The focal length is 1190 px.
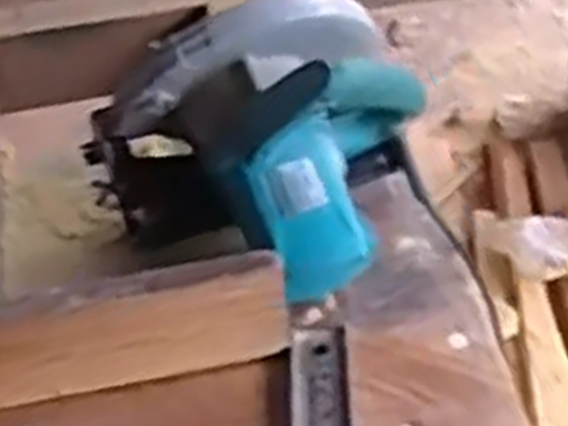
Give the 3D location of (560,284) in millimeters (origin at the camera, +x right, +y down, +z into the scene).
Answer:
(428, 110, 1846)

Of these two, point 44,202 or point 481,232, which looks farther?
point 481,232

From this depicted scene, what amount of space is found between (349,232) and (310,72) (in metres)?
0.118

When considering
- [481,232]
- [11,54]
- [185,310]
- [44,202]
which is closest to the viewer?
[185,310]

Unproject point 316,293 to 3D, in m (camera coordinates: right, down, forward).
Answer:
(0.025, 0.061, 0.903)

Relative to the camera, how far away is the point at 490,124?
213.4cm

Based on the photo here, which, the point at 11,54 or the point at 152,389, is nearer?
the point at 152,389

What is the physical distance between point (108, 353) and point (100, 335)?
21mm

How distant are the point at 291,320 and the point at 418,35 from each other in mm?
1542

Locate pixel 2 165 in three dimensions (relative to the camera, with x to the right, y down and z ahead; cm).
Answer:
(-24.8, -4.2, 103.7)

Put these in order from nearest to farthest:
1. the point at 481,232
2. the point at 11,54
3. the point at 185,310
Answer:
the point at 185,310
the point at 11,54
the point at 481,232

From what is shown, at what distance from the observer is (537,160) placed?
81.83 inches

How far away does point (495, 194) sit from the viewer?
81.36 inches

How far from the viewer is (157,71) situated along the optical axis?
0.877 meters

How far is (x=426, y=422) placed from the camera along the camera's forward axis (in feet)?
2.757

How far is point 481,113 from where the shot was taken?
7.244 ft

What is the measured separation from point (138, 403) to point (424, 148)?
1429mm

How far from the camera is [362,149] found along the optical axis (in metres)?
0.929

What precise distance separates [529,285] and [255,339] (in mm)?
1068

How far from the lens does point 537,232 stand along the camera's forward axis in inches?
72.93

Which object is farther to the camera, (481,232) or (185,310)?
(481,232)

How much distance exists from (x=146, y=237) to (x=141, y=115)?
0.108 meters

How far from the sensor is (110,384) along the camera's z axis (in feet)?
2.839
